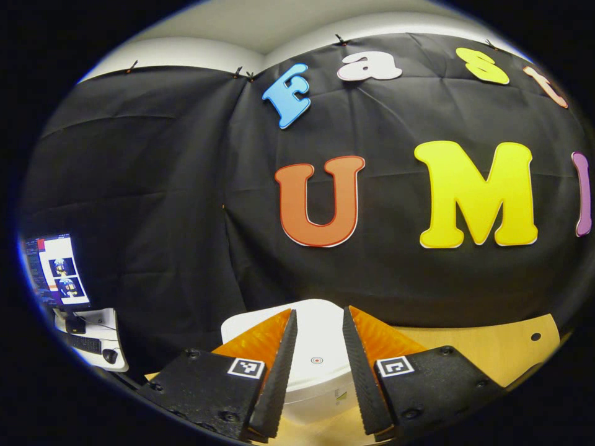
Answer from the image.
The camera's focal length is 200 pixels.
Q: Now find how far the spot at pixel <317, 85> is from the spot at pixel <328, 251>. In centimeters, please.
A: 65.7 cm
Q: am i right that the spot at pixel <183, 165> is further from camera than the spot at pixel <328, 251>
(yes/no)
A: Yes
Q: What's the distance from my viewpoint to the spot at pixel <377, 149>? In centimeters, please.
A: 45.8 cm
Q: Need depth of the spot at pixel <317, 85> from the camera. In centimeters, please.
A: 55.2 cm
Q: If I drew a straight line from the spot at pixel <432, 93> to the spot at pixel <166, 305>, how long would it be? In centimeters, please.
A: 127.6 cm
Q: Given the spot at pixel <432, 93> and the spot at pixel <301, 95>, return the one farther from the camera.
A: The spot at pixel <301, 95>
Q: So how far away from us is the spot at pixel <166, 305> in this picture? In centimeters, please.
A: 64.6 cm
